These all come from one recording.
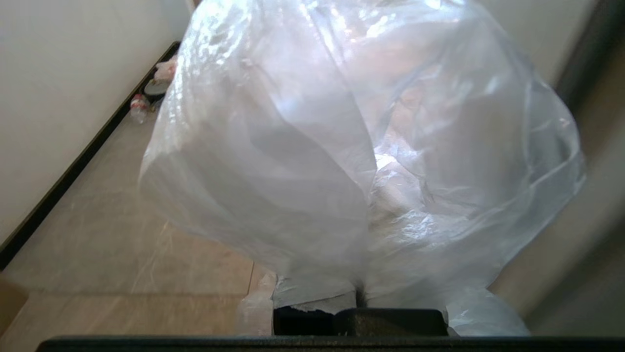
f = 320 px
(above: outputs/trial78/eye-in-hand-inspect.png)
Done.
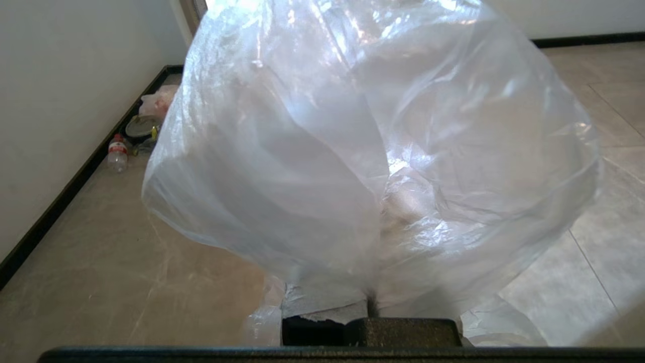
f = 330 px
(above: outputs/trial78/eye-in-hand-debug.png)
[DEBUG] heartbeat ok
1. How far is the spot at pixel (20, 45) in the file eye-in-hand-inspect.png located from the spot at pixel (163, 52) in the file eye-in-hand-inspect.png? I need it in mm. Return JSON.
{"estimate_mm": 846}
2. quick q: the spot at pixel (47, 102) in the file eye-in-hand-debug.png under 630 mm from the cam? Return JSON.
{"estimate": false}
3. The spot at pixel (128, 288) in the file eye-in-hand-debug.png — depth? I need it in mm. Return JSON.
{"estimate_mm": 850}
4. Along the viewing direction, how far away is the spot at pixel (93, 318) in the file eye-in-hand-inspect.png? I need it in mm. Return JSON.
{"estimate_mm": 773}
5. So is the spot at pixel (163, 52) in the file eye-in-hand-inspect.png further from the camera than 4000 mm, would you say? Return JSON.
{"estimate": false}
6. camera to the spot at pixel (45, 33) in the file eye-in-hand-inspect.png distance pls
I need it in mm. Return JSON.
{"estimate_mm": 1075}
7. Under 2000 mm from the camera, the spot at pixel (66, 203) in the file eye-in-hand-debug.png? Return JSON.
{"estimate": true}
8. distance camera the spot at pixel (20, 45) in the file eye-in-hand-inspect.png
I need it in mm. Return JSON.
{"estimate_mm": 990}
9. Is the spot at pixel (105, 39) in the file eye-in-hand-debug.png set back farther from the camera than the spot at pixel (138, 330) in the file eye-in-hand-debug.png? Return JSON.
{"estimate": true}
